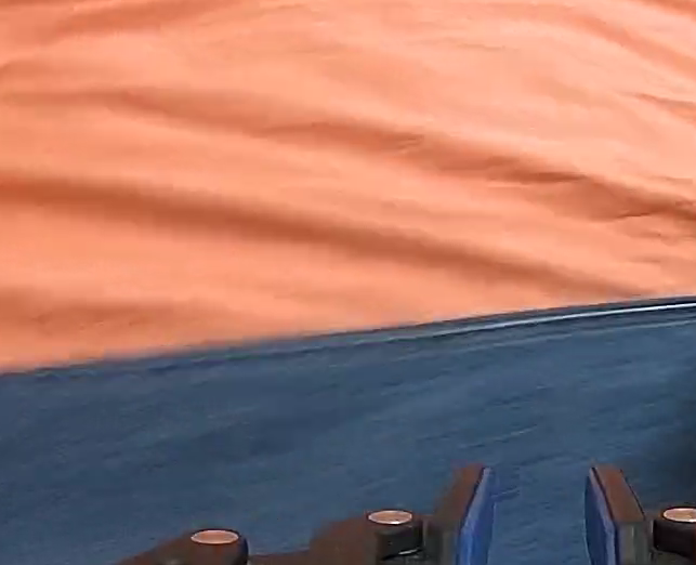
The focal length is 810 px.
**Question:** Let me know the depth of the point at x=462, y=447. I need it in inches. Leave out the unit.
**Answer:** 13.1

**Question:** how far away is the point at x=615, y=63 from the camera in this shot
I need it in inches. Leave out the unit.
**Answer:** 23.3

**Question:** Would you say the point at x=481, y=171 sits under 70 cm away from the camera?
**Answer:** Yes

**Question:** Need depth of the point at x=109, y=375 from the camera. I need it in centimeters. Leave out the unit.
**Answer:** 35.0

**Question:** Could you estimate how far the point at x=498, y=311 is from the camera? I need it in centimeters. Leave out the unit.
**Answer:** 39.8

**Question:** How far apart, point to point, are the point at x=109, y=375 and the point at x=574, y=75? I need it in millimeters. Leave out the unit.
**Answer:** 405

